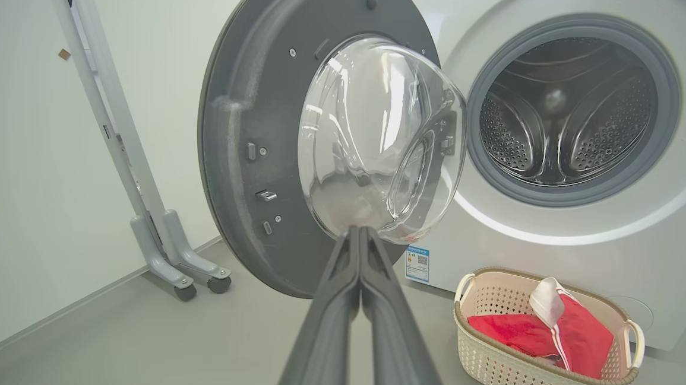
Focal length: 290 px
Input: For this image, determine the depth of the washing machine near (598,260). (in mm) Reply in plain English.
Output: Looking through the camera, the washing machine near (598,260) is about 495mm away.
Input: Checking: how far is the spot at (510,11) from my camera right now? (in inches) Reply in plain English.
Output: Measured from the camera, the spot at (510,11) is 18.1in away.
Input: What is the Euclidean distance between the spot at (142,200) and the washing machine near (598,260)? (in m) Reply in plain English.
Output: In the real scene, the spot at (142,200) and the washing machine near (598,260) are separated by 1.066m, point to point.
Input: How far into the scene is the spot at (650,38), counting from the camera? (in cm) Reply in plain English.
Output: The spot at (650,38) sits 37.7cm from the camera.
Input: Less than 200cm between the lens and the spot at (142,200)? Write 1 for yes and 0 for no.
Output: 1
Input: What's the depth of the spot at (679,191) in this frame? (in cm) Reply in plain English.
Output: From the lens, the spot at (679,191) is about 41.0cm away.
